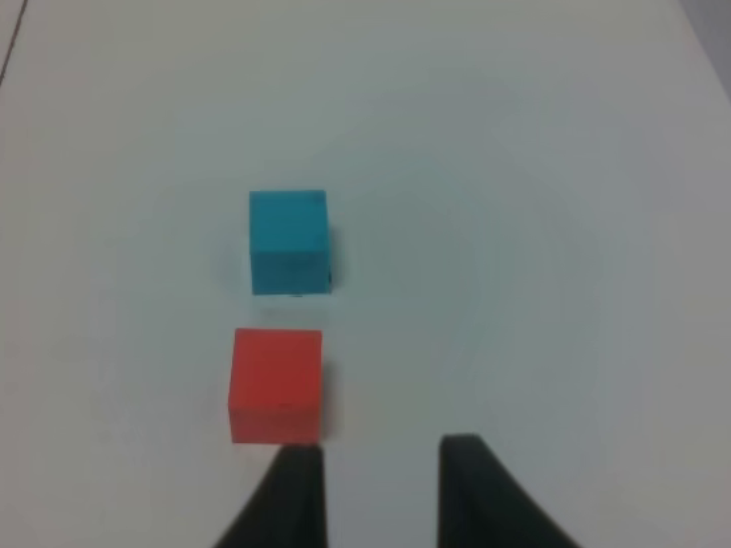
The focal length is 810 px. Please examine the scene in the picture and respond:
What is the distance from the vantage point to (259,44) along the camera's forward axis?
55.4 cm

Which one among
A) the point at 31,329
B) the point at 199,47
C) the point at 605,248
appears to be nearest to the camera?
the point at 31,329

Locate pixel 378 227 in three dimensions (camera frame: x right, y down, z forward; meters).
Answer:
(0.008, -0.027, 0.464)

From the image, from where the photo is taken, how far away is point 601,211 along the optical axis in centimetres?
48.9

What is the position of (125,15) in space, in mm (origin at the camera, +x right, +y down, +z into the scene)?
(-166, -178, 559)

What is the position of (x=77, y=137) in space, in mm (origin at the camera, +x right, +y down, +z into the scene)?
(-172, -82, 484)

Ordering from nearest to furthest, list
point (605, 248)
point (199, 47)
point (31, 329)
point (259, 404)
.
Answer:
point (259, 404) < point (31, 329) < point (605, 248) < point (199, 47)

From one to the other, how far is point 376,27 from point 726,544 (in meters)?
0.53

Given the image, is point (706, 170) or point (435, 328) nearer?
point (435, 328)

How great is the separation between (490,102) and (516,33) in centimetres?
8.2

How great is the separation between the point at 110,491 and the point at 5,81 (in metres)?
0.47

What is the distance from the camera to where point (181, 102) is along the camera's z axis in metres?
0.51

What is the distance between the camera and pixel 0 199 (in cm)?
44.8

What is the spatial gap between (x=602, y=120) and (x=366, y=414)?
27.5 cm

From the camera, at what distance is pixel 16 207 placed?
1.462 feet

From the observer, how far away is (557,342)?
16.79 inches

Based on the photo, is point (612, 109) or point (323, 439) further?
point (612, 109)

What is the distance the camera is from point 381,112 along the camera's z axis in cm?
52.5

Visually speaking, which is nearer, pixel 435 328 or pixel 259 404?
pixel 259 404

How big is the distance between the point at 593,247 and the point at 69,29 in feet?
1.21

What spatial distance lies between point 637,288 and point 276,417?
0.728ft

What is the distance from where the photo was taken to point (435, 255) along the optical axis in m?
0.46

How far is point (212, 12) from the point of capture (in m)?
0.57
